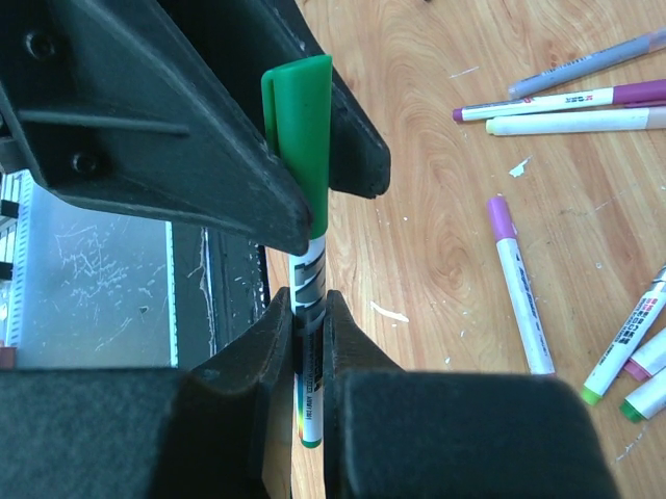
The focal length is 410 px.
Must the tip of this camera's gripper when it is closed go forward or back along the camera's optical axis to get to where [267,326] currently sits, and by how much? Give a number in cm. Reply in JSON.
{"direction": "back", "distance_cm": 4.5}

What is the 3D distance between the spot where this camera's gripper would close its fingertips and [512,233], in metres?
0.176

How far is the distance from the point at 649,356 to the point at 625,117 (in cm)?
14.0

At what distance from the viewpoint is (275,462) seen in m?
0.069

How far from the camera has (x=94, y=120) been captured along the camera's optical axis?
3.82 inches

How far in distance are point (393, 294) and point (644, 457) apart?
0.170 m

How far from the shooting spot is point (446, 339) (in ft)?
0.923

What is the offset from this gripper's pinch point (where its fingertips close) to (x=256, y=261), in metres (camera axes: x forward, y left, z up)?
(0.238, 0.064, 0.006)

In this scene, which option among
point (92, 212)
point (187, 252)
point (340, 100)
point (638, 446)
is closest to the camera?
point (340, 100)

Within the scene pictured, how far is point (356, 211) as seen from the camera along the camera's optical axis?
1.118ft

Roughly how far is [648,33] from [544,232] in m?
0.134

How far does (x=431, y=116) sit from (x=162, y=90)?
272 mm

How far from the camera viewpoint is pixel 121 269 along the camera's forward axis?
496 millimetres

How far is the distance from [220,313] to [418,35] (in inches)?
12.25

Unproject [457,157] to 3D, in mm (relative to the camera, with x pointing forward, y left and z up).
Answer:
(304, -96, 67)

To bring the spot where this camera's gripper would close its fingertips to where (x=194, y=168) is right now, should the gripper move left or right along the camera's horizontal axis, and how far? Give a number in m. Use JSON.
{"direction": "left", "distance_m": 0.025}

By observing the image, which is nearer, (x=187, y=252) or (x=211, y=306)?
(x=211, y=306)

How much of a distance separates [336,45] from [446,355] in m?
0.301

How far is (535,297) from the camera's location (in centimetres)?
25.8

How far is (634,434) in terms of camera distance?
0.220 m

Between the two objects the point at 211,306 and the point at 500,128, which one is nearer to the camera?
the point at 500,128

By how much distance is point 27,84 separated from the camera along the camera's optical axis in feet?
0.321

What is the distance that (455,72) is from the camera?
0.319m

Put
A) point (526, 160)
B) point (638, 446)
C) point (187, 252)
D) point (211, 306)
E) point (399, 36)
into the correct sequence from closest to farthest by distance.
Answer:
point (638, 446), point (526, 160), point (399, 36), point (211, 306), point (187, 252)

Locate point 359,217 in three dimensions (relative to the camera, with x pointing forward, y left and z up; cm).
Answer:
(33.8, -2.5, 2.4)

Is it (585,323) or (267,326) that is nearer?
(267,326)

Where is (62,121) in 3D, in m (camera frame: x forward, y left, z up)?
(0.100, 0.066, 0.031)
